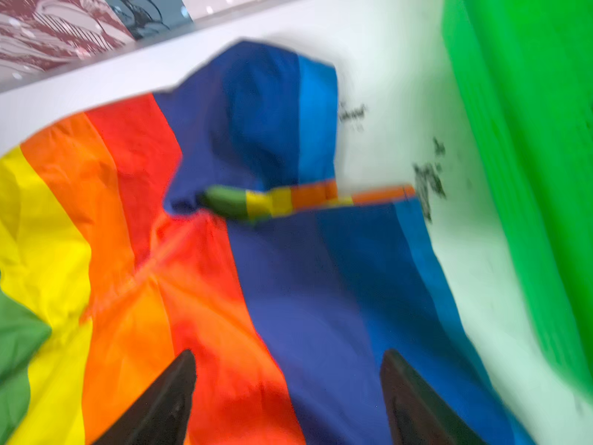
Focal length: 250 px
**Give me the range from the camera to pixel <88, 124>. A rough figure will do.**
23 centimetres.

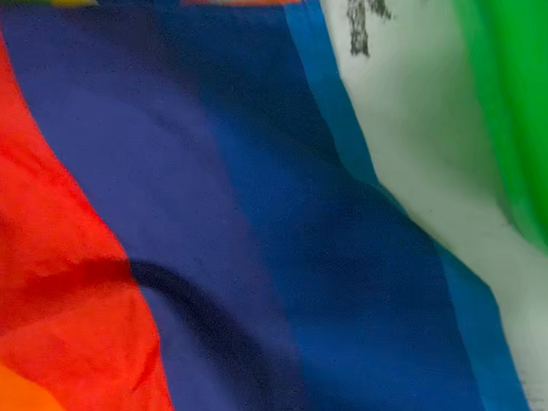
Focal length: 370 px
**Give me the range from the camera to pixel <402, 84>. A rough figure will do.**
20 centimetres.

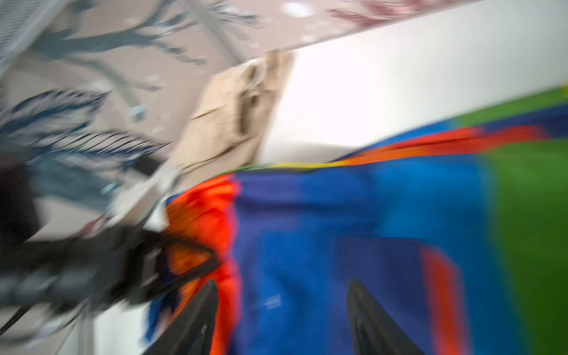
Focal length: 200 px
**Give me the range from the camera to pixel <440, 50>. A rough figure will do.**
23 centimetres.

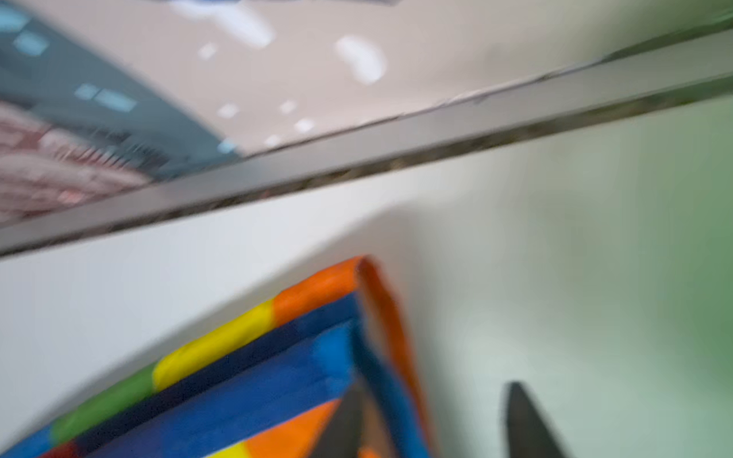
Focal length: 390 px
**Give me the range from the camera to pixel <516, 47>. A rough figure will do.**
17 centimetres.

